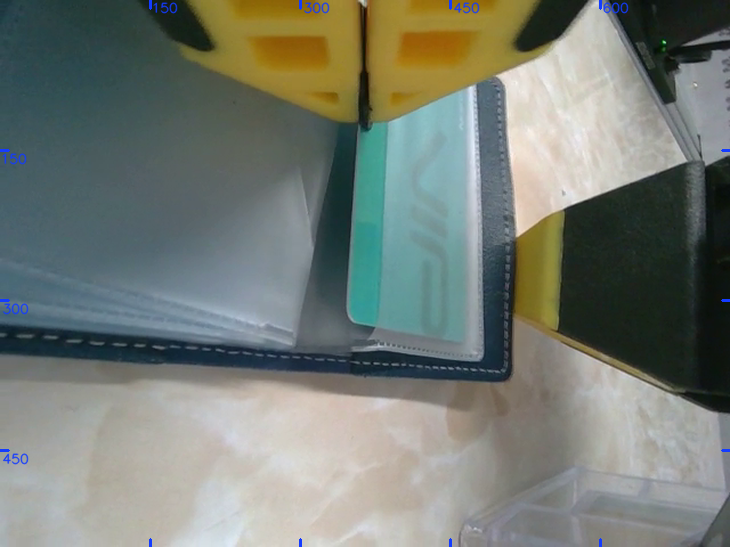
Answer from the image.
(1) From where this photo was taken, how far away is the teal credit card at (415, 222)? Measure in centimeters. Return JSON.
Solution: {"answer_cm": 11}
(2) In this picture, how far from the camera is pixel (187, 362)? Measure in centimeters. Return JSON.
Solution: {"answer_cm": 8}
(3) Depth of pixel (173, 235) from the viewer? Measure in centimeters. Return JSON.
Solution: {"answer_cm": 8}
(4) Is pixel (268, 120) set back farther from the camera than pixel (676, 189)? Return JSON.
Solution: {"answer": false}
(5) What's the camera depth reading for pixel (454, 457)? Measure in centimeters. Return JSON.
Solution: {"answer_cm": 14}
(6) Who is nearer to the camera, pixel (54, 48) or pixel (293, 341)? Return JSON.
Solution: {"answer": "pixel (54, 48)"}
